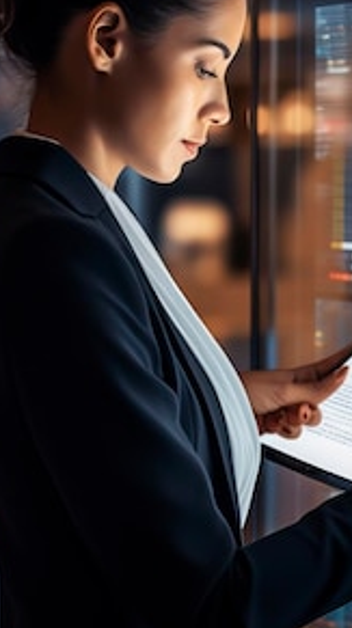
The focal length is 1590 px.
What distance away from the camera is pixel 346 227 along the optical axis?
2100 mm

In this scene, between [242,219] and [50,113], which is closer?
[50,113]

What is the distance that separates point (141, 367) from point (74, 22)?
0.32m

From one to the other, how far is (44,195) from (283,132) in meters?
1.03

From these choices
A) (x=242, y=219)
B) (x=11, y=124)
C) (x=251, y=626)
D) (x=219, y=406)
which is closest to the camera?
(x=251, y=626)

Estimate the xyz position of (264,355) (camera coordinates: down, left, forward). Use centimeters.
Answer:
(6, -13, 227)

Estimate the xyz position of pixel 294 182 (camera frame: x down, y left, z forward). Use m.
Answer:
(-0.18, -0.17, 2.20)

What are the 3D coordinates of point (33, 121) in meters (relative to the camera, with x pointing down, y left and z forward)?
(-0.16, 0.12, 1.33)

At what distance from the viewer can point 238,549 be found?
113 centimetres

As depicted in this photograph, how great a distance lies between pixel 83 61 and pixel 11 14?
0.10 meters

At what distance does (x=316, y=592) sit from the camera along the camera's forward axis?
3.72ft

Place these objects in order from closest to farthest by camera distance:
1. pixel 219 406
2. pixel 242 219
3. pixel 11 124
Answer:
pixel 219 406, pixel 242 219, pixel 11 124

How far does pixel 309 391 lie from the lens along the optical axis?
1.58 meters

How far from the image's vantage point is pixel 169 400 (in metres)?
1.15

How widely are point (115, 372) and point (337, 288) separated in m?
1.04

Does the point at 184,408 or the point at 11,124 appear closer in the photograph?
the point at 184,408

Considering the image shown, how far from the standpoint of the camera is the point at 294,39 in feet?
7.17

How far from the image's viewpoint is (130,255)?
50.5 inches

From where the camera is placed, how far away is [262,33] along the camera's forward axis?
7.31 ft

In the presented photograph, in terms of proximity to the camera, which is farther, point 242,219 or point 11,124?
point 11,124

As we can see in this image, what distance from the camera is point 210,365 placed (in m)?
1.31

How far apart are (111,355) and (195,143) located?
29 centimetres

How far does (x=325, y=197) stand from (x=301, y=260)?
0.11m
